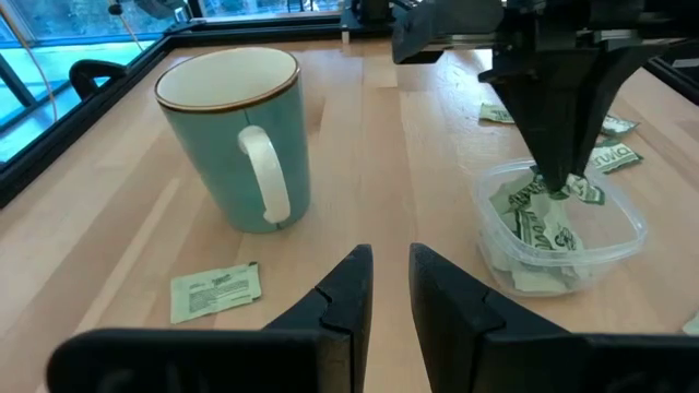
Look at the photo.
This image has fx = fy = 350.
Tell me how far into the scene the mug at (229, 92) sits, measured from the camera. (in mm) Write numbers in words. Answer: two hundred thirty-six millimetres
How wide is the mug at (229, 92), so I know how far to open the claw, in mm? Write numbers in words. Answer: eighty-two millimetres
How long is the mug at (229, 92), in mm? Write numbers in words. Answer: one hundred thirty-seven millimetres
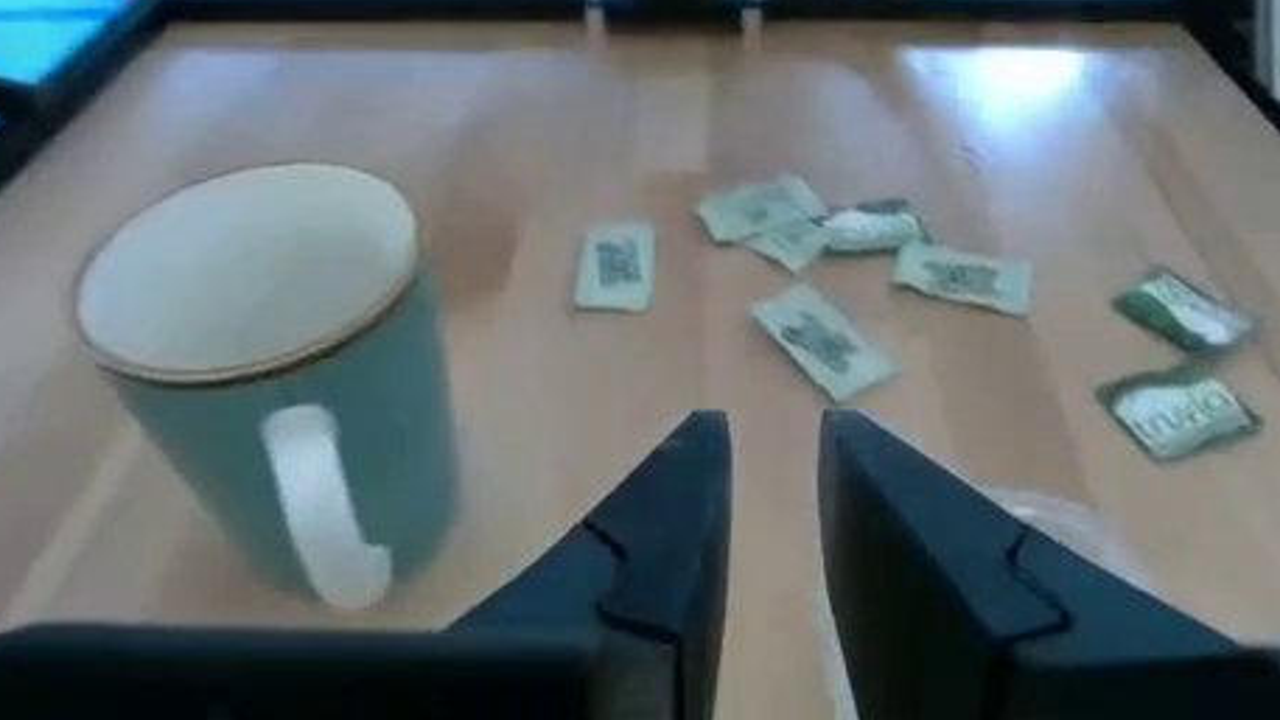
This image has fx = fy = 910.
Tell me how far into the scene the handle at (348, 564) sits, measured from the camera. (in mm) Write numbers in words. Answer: two hundred twenty-five millimetres
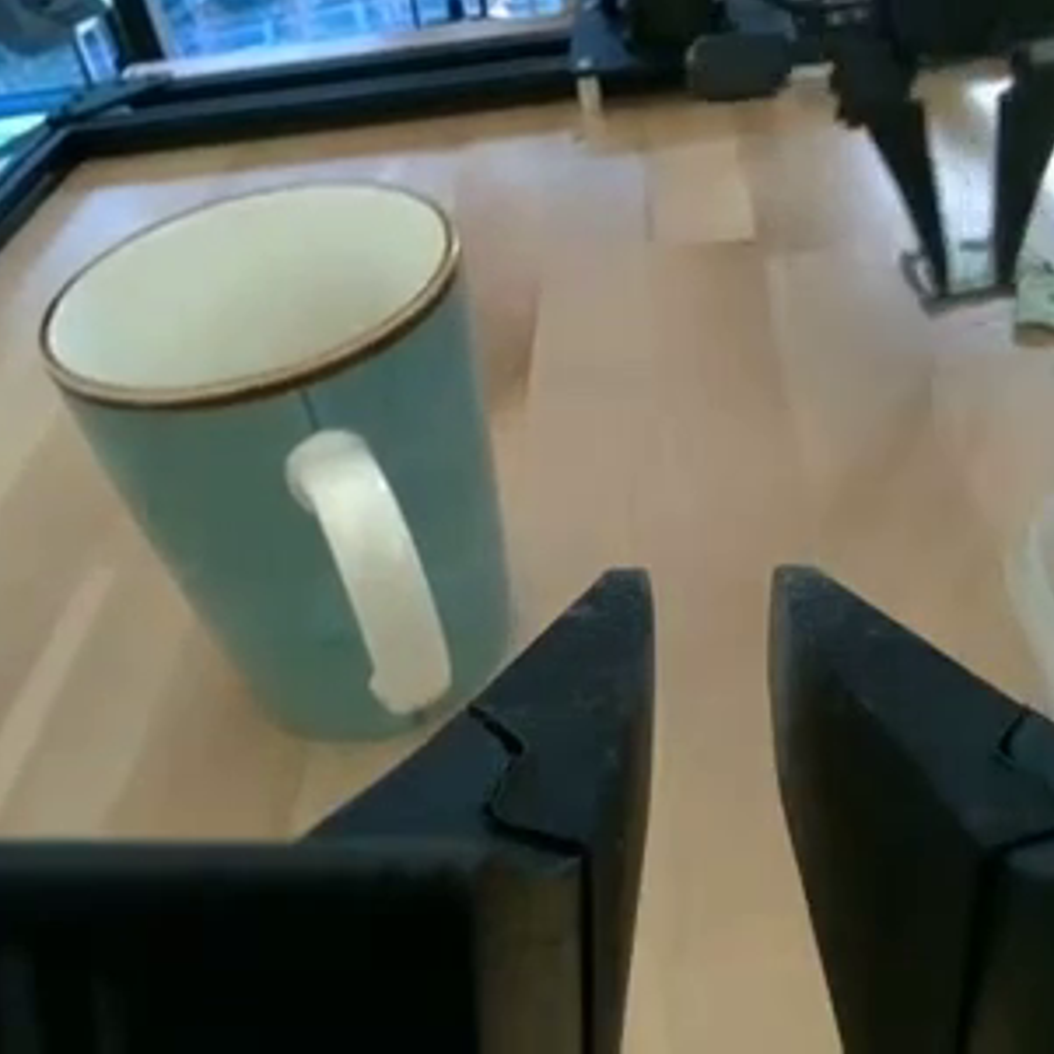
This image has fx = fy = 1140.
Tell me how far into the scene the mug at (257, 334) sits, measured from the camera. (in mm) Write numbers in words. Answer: two hundred sixty-six millimetres
